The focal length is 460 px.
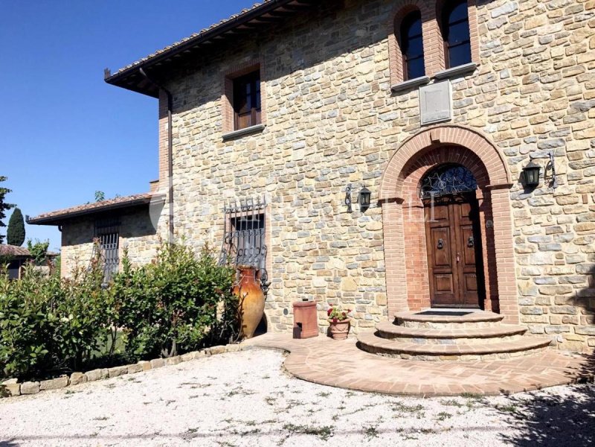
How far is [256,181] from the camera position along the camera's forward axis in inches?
376

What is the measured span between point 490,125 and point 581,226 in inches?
74.7

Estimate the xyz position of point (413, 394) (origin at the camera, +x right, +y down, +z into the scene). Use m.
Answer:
(1.15, 1.69, 4.52)

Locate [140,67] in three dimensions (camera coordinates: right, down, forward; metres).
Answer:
(-3.72, -3.70, 10.84)

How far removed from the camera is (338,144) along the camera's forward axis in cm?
832

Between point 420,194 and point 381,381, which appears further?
point 420,194

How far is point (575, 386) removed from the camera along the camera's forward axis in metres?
4.62

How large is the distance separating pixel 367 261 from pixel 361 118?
8.30ft

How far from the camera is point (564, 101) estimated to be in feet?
20.4

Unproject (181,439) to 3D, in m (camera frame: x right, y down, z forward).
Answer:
(-0.94, 1.73, 3.67)

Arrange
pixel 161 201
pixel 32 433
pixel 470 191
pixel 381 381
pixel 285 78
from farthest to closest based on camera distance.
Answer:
1. pixel 161 201
2. pixel 285 78
3. pixel 470 191
4. pixel 381 381
5. pixel 32 433

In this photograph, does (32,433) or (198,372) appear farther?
(198,372)

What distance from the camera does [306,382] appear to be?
208 inches

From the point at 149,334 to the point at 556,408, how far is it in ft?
17.0

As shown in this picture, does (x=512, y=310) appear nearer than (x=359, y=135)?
Yes

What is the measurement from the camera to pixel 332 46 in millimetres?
8539

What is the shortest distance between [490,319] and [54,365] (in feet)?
19.2

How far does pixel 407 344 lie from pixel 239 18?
694 cm

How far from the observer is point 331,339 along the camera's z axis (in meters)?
7.84

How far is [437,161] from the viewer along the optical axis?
746cm

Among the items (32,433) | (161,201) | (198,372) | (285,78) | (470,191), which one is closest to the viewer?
(32,433)

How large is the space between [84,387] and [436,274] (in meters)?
5.45

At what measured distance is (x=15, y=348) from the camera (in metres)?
5.32
